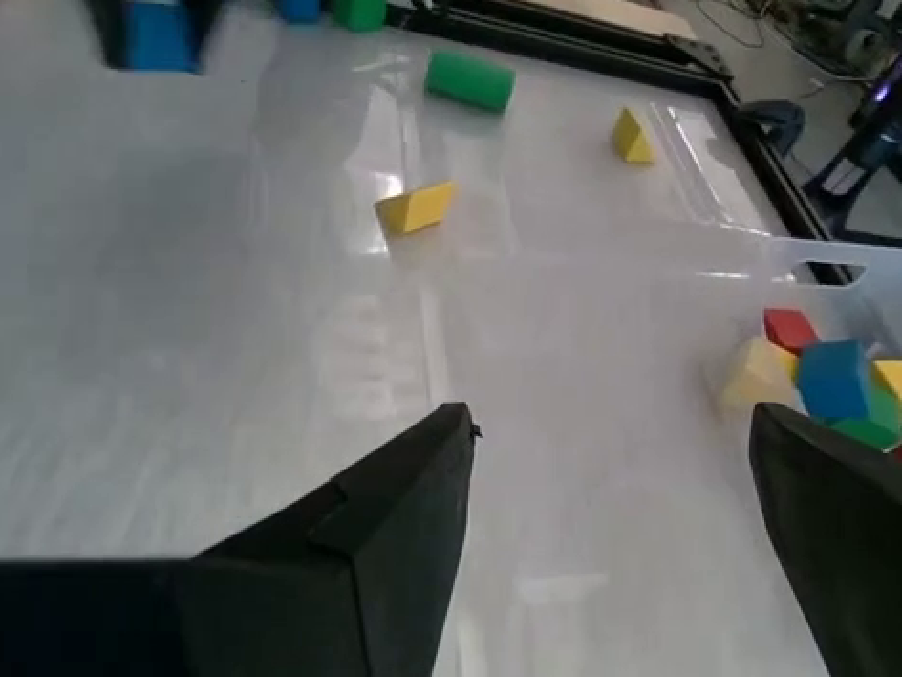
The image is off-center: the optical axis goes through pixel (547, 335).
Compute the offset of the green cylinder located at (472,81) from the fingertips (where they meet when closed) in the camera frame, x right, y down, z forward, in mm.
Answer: -63, -199, 338
